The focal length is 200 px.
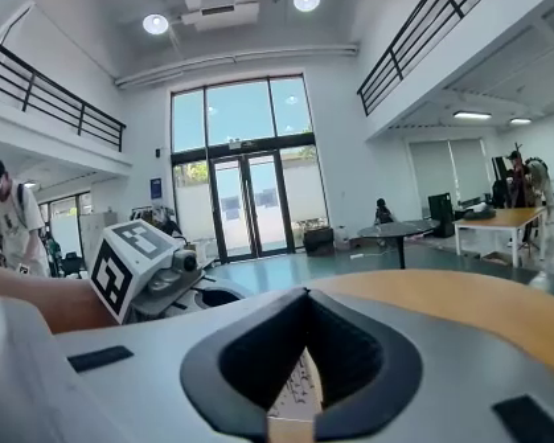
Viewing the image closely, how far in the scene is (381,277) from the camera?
66.9cm

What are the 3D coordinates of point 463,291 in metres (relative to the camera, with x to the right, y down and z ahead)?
(0.486, 0.208, 0.392)

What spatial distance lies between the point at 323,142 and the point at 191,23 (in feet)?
12.345

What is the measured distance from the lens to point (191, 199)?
172.55 inches

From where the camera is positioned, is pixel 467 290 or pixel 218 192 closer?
pixel 467 290

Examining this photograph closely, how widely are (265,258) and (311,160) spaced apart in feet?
7.731

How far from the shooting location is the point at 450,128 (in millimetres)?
3734

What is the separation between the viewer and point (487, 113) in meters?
2.280

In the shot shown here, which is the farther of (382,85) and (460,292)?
(382,85)

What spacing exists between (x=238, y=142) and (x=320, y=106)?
2.004m

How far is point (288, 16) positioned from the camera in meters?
3.164

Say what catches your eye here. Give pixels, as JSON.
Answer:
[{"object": "flat card", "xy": [288, 389]}]

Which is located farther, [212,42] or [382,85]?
[212,42]

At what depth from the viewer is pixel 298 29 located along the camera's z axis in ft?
11.335

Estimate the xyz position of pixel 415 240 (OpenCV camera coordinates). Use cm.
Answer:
(285.7, 45.8, 356.7)

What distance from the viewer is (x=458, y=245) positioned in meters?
2.080

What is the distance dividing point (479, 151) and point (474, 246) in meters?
3.699

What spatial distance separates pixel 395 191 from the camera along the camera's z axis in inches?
154.06
